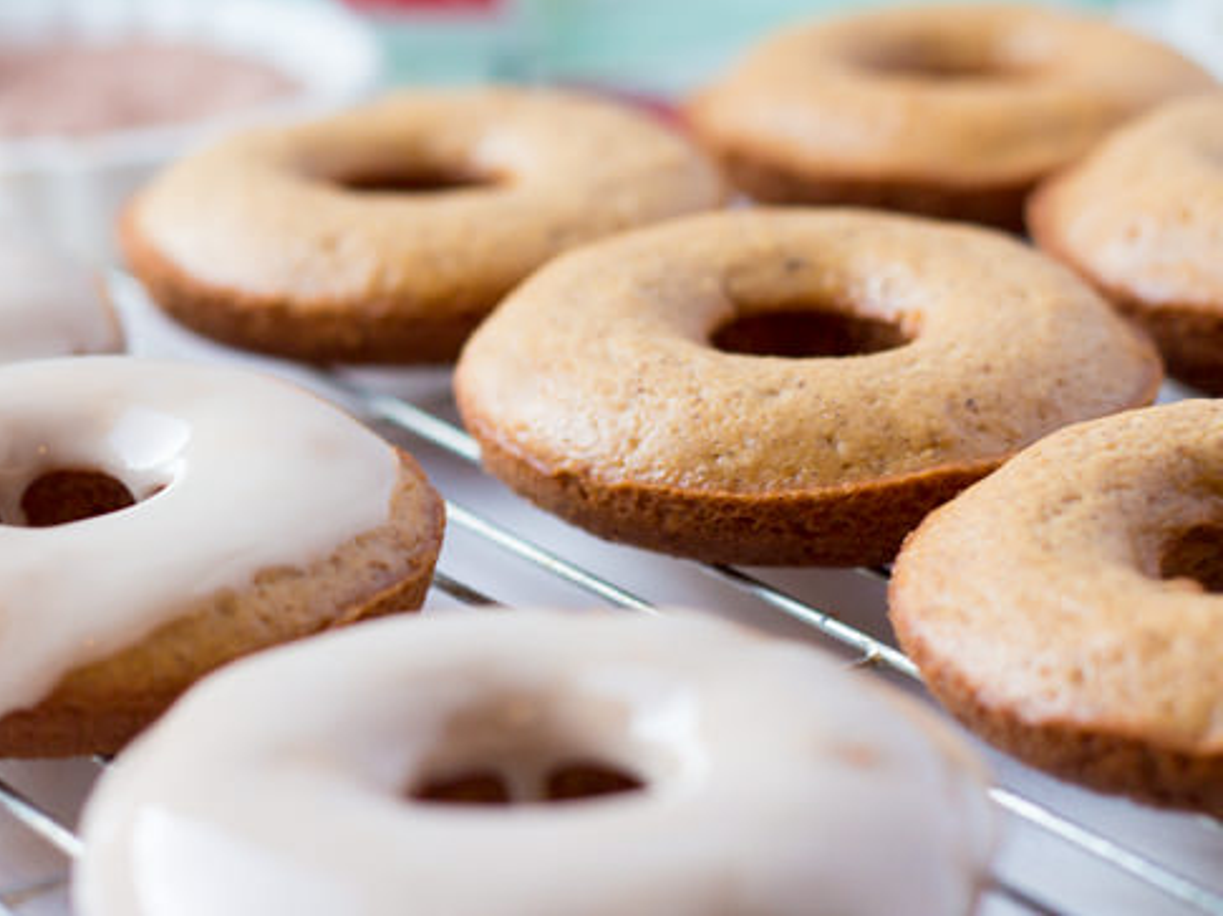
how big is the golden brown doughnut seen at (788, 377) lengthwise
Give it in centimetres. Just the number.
7.5
